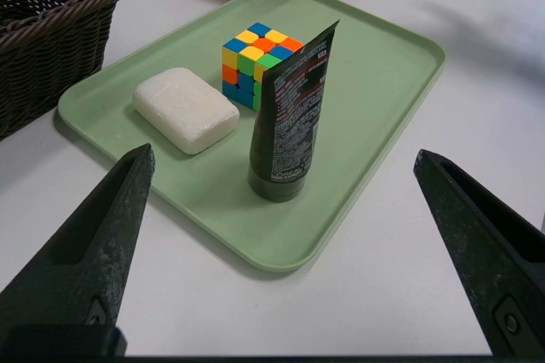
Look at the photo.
**Question:** nearer the camera? the tray or the puzzle cube
Tell me briefly.
**Answer:** That's the puzzle cube.

**Question:** Can I get the width of the soap bar? Tell me briefly.
**Answer:** Roughly 0.086 m.

**Question:** Distance of the tube from the lens? Tell me briefly.
**Answer:** Approximately 0.216 m.

**Question:** From this vantage point, how far off is the soap bar? Tell me briefly.
**Answer:** Somewhere near 0.300 m.

